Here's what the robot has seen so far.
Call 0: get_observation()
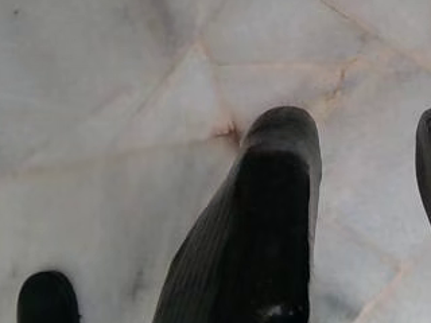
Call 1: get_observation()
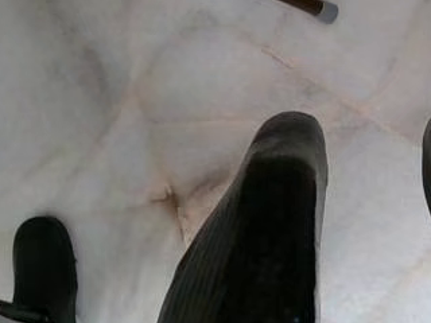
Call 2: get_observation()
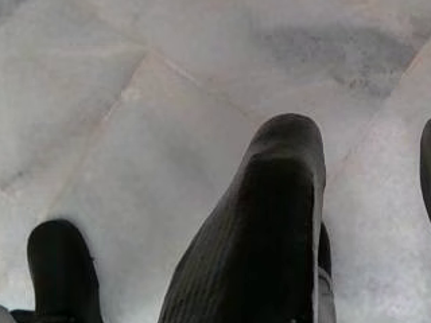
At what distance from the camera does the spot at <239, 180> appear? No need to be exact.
0.07 m
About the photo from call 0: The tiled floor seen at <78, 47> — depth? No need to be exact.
0.78 m
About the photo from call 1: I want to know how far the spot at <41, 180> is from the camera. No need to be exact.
0.74 m
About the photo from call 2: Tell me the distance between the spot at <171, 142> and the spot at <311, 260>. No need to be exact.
0.63 m
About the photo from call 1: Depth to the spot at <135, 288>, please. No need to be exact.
0.70 m
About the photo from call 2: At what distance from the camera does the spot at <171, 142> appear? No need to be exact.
0.69 m
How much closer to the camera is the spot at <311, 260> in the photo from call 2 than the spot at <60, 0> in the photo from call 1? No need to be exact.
0.70 m
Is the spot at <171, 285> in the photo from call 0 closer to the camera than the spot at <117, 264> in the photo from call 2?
yes
